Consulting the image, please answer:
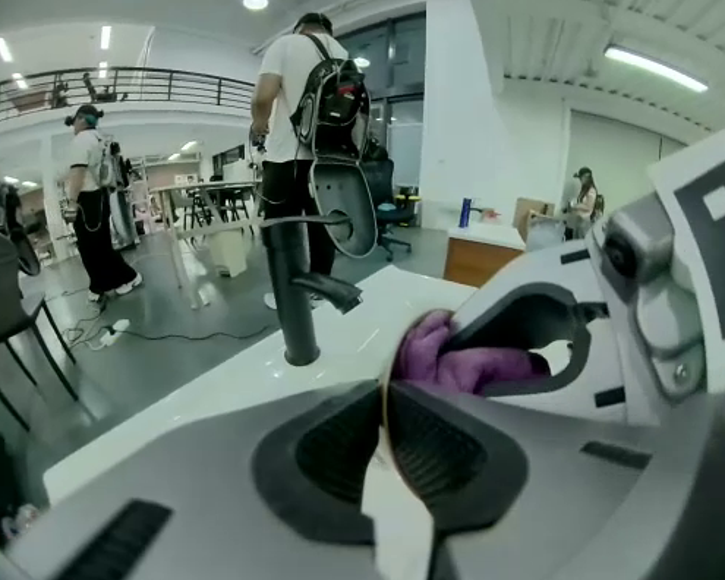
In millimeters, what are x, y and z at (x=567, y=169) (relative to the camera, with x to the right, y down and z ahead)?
(2611, -1500, 1880)

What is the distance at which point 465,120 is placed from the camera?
228.0cm

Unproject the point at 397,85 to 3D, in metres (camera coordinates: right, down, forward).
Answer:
(0.522, -3.322, 2.692)

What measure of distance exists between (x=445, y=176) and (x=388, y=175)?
4.269ft

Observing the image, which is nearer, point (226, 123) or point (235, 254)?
point (235, 254)

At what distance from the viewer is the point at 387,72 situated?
2.663 m

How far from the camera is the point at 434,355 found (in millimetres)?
105

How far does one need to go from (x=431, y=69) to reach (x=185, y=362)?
13.366 ft

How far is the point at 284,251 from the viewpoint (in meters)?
0.204

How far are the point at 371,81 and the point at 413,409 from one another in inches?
180.44

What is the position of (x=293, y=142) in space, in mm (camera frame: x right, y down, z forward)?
(-276, -563, 730)

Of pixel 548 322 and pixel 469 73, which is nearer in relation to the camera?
pixel 548 322

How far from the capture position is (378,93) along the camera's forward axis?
2.888m

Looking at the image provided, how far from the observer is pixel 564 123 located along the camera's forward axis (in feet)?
5.344

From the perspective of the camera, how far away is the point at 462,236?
95.2 centimetres

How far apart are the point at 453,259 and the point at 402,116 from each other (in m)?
3.322

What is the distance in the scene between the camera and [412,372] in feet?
0.338

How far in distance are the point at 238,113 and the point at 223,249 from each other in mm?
4191

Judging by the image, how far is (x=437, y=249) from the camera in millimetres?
2200

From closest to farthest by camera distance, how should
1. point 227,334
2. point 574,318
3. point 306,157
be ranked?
1. point 574,318
2. point 306,157
3. point 227,334

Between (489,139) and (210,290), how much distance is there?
346.2 cm

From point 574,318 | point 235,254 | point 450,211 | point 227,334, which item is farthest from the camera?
point 450,211

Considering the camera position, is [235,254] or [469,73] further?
[469,73]
